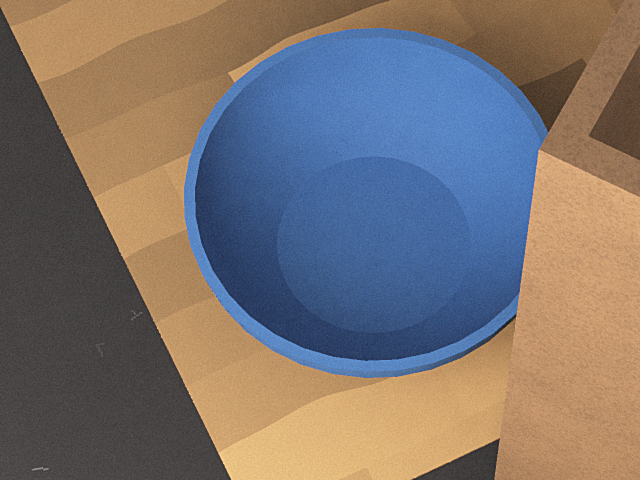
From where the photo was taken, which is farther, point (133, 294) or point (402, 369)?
point (133, 294)

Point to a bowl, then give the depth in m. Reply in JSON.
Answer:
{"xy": [366, 201], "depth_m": 0.682}

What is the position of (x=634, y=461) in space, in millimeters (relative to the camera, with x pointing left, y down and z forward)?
(-73, 52, 558)

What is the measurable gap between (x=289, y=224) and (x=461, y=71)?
0.07 meters

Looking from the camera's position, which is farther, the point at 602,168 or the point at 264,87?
the point at 264,87

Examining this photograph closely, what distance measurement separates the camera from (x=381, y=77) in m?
0.68

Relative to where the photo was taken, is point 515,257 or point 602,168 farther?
point 515,257

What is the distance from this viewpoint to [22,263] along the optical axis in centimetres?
68.1

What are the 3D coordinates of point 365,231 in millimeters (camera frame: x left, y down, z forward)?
(-13, -2, 678)

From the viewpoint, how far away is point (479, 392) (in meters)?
0.66

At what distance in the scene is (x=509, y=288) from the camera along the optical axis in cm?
65.4

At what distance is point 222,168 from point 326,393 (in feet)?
0.23

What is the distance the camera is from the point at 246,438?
657mm

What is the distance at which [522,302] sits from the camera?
51.2 centimetres

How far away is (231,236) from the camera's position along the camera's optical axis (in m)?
0.67

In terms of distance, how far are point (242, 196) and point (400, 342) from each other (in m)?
0.06

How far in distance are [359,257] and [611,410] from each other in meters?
0.15

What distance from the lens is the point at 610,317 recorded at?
0.49 m
